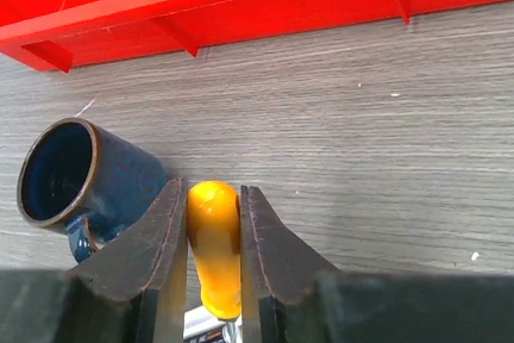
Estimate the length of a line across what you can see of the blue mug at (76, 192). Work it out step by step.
Actual size ≈ 6.1 cm
Opposite edges: (49, 228), (120, 138)
Size in pixels = √((120 − 49)² + (228 − 138)²) = 115 px
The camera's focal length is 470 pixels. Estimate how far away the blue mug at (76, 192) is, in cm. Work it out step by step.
Depth = focal length × actual size ÷ size in pixels = 470 × 6.1 ÷ 115 = 24.9 cm
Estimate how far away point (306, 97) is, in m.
0.280
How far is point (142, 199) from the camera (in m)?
0.268
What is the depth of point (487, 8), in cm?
23.9
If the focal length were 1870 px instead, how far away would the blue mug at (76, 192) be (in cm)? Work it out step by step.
Depth = focal length × actual size ÷ size in pixels = 1870 × 6.1 ÷ 115 = 99.2 cm
